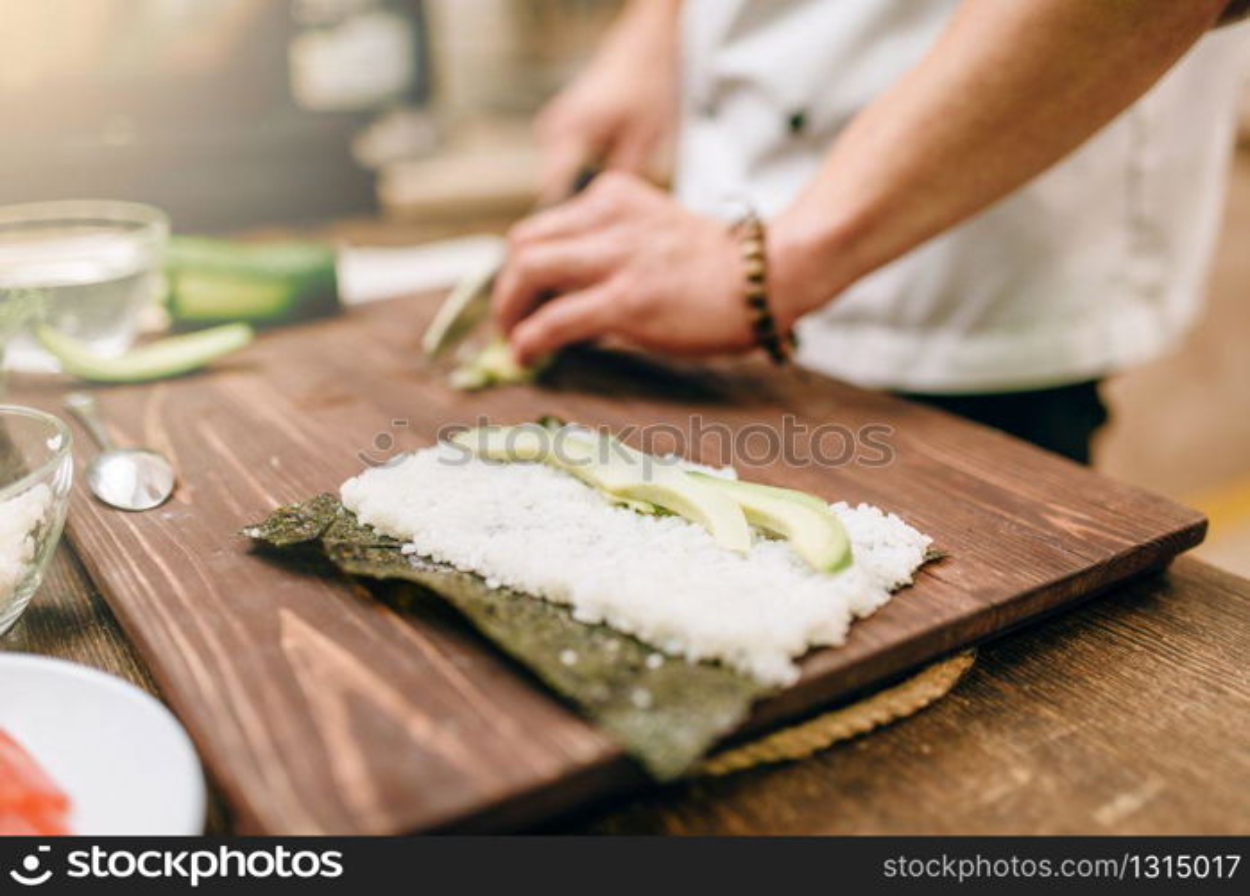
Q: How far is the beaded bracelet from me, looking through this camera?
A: 72.3 centimetres
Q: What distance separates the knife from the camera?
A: 84.3 centimetres
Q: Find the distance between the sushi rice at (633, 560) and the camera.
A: 52.9 centimetres
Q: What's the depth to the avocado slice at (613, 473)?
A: 58.7 centimetres
